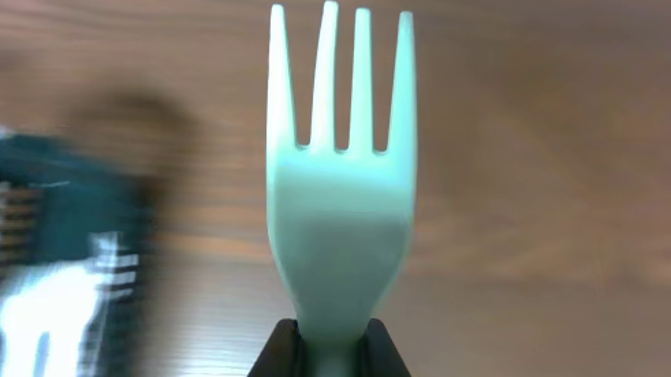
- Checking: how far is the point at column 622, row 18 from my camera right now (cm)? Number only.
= 36.5
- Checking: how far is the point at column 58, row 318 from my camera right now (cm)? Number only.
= 34.9
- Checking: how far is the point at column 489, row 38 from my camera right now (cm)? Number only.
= 36.9
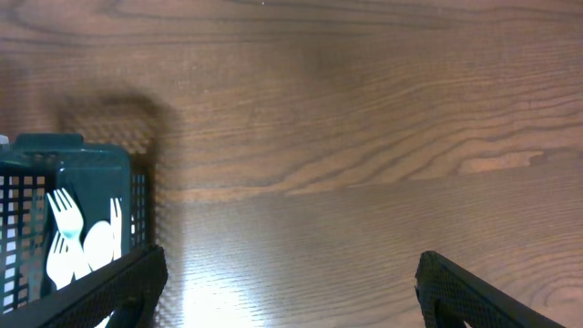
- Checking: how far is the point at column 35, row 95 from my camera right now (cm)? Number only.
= 33.7
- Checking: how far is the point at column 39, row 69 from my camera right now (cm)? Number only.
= 33.9
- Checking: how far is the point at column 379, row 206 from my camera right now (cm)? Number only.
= 36.3
